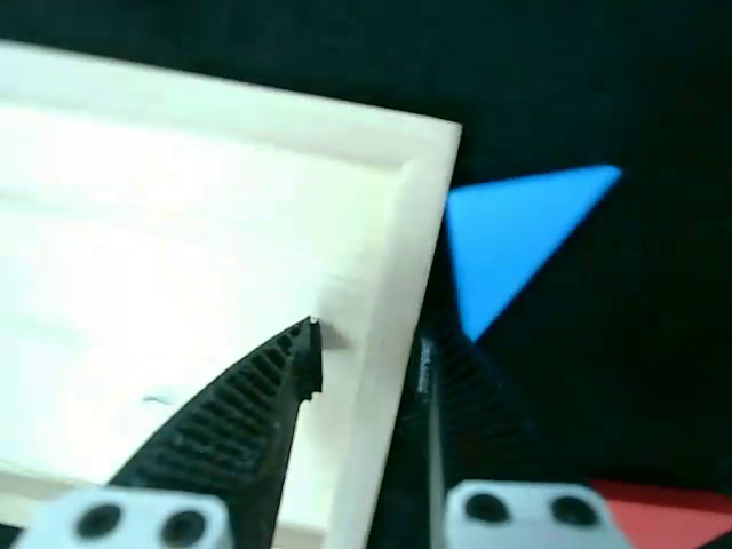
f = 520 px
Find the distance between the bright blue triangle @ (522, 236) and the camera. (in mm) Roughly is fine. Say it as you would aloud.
one hundred nine millimetres

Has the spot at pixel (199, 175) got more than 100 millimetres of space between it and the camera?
yes

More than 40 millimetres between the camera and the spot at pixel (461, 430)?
yes

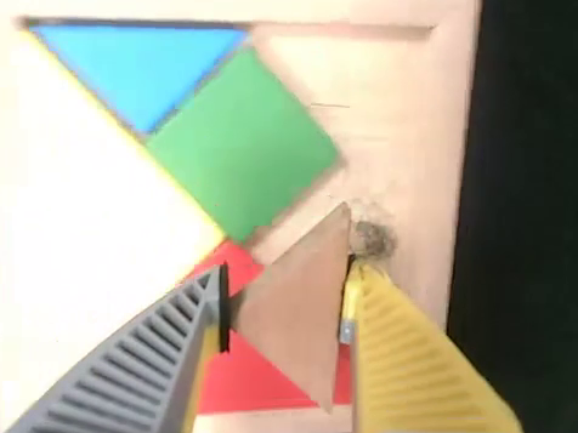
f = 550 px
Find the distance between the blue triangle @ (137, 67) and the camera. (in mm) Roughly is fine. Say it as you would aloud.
one hundred twenty-nine millimetres

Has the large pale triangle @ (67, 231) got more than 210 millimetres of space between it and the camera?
no

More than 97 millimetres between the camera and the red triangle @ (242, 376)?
yes

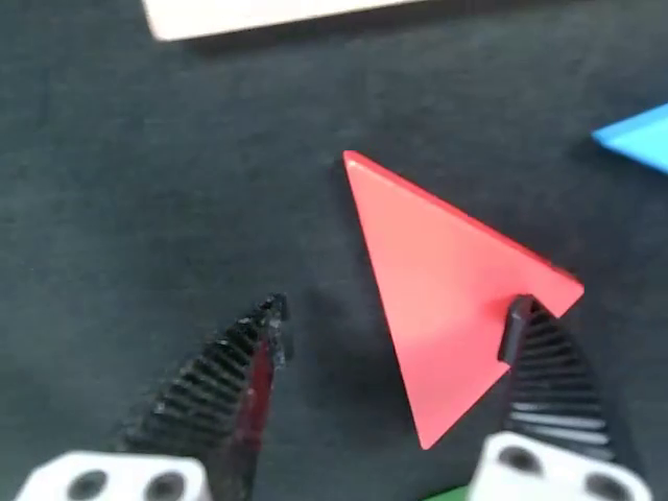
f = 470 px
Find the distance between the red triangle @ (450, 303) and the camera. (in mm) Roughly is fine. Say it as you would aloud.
one hundred twenty-five millimetres

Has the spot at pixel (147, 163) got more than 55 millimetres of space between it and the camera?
yes

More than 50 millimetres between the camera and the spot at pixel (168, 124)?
yes

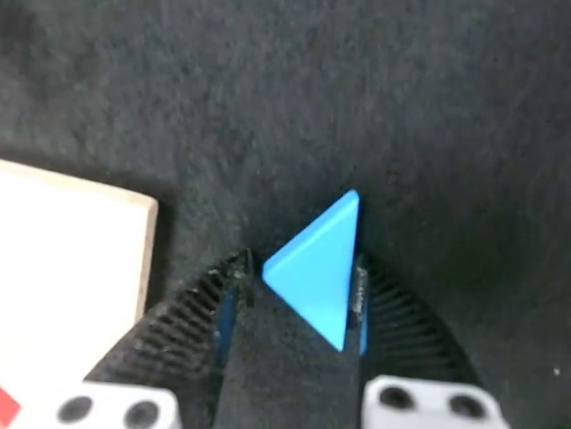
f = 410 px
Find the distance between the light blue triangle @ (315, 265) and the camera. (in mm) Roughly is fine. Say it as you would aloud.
one hundred sixteen millimetres

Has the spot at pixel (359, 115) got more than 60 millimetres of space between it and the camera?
yes

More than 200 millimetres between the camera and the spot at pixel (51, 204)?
no

